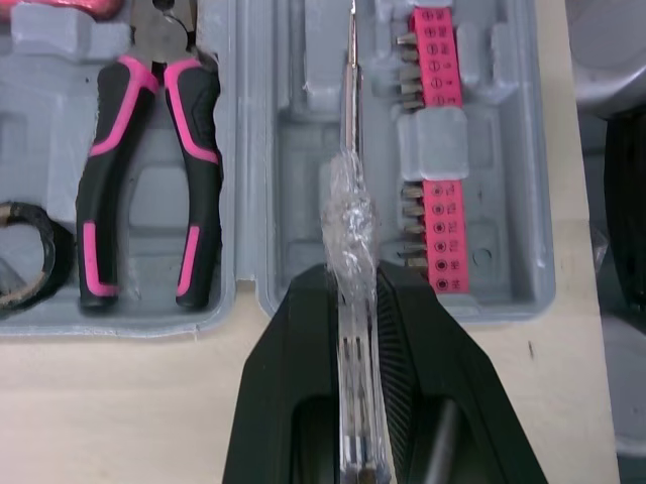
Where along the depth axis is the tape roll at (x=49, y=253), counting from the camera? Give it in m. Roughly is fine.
0.16 m
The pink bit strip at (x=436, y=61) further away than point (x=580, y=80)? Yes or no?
no
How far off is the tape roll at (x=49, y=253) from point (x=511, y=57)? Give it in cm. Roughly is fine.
21 cm
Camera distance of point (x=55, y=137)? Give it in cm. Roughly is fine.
16 cm
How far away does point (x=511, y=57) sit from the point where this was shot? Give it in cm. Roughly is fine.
17 cm
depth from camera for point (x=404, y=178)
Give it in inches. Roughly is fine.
7 in
